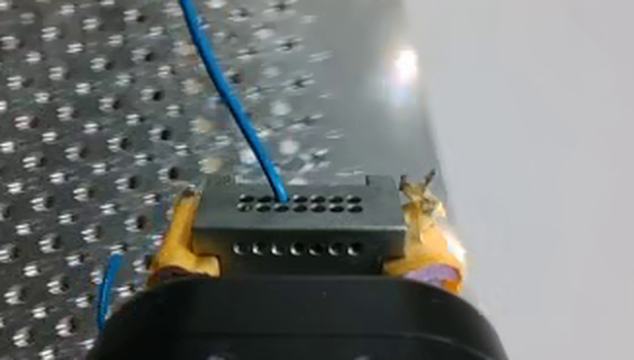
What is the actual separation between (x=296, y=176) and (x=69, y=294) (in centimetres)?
12.6

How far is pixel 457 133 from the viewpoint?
32.4cm

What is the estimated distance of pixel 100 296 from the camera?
0.281m

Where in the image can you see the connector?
(300,226)

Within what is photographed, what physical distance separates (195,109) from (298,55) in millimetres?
61

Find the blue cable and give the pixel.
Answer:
[222,88]

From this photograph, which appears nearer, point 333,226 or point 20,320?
point 333,226

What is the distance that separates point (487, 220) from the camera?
32.1 centimetres

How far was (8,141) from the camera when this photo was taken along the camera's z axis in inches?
11.27

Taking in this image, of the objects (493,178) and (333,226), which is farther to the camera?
(493,178)

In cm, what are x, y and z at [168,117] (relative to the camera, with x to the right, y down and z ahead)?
(-7.6, -3.2, 29.8)

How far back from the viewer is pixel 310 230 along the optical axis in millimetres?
117

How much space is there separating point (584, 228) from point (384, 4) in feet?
0.538

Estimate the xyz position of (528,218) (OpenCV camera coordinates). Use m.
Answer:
(0.115, 0.021, 0.323)

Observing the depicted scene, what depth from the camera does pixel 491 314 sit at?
31.6 centimetres

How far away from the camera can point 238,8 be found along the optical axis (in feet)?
1.022

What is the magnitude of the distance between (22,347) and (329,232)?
0.228m

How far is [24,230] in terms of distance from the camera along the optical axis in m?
0.282

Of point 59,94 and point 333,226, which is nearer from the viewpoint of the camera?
point 333,226
